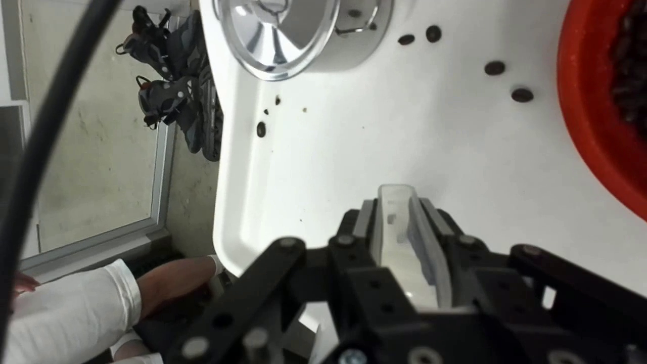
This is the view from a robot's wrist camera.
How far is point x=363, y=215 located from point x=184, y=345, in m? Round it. Straight line: 0.09 metres.
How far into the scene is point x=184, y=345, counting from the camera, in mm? That's 79 millimetres.
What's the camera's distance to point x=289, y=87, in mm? The camera is 307 millimetres from point x=289, y=87.
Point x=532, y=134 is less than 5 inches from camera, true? No
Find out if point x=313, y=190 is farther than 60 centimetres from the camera No
